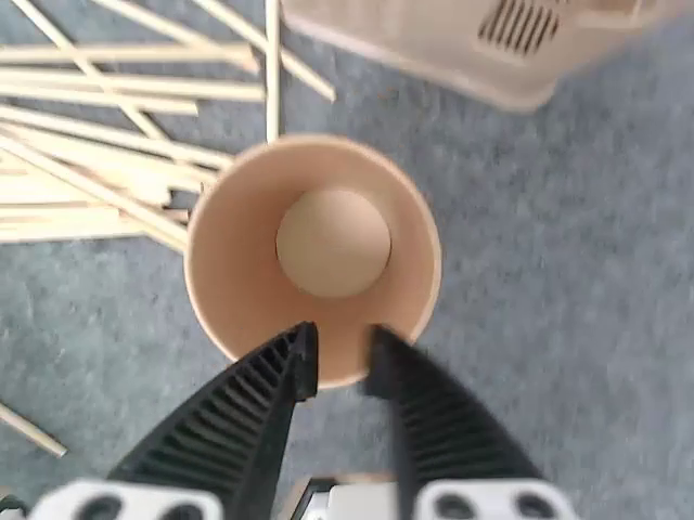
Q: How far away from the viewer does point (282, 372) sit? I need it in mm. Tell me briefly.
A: Looks like 114 mm.
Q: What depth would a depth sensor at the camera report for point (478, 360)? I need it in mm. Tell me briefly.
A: Roughly 254 mm from the viewpoint.
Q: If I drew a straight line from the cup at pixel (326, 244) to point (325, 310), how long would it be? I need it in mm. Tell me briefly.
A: About 34 mm.
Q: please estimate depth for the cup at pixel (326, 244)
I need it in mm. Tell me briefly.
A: The cup at pixel (326, 244) sits about 241 mm away.
